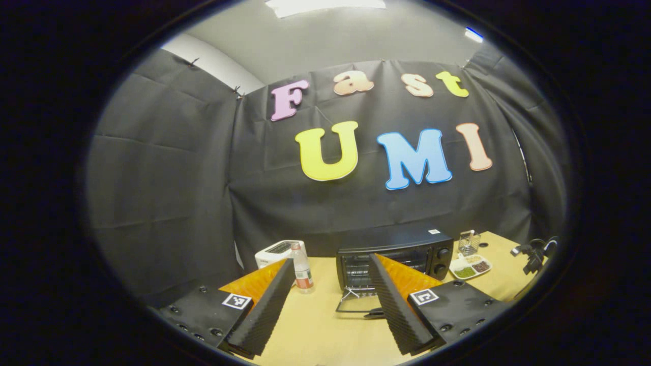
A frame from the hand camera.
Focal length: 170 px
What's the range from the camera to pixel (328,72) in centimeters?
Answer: 100.6 centimeters.
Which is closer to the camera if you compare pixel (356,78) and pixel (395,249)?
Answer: Pixel (395,249).
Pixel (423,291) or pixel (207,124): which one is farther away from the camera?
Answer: Pixel (207,124).
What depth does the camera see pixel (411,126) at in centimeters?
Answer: 75.5 centimeters.
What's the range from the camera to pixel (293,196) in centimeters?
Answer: 88.8 centimeters.
